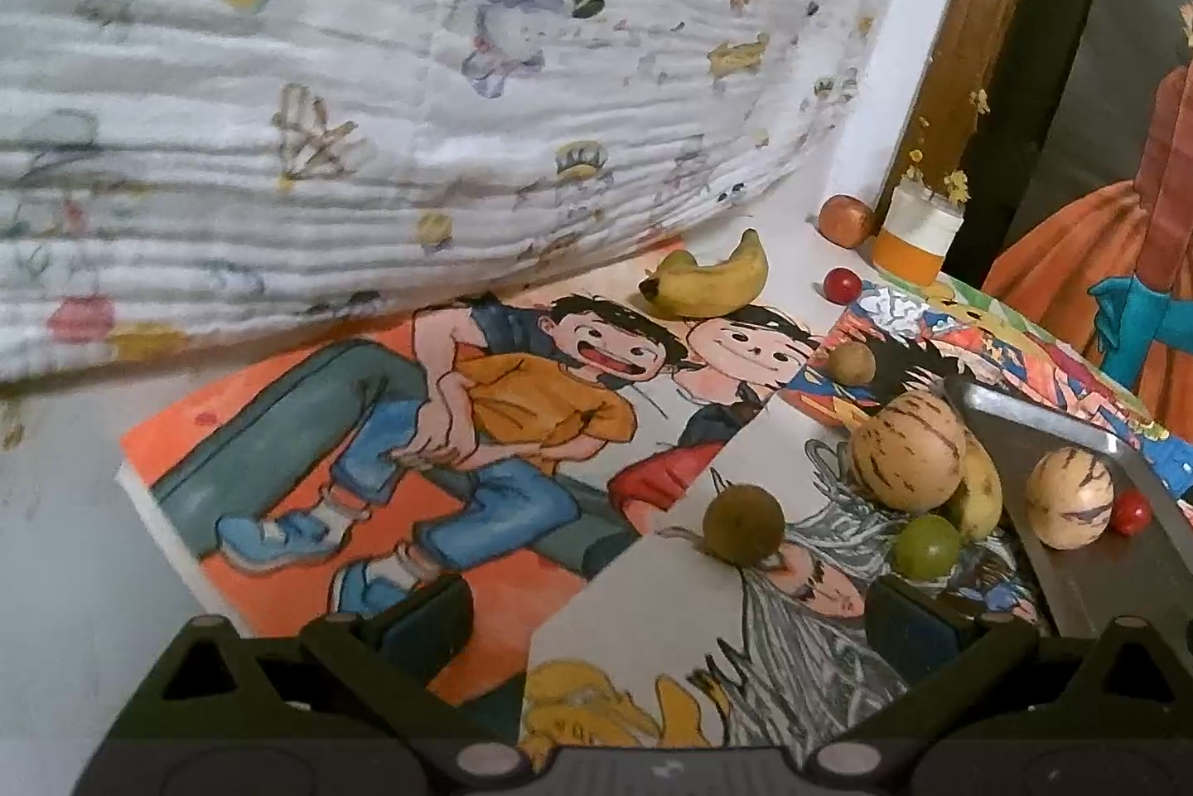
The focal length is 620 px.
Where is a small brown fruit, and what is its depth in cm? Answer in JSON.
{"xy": [852, 361], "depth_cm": 34.7}
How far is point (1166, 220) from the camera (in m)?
0.658
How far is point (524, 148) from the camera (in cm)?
22.2
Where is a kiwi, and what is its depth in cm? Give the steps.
Pixel: (742, 523)
Edge pixels: (701, 523), (785, 530)
Span in the image = sqrt((785 - 701)^2 + (530 - 523)^2) = 84 px
Actual span: about 2.9 cm
Depth = focal length * actual span / span in the image = 620 * 2.9 / 84 = 21.4 cm
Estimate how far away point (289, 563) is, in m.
0.148
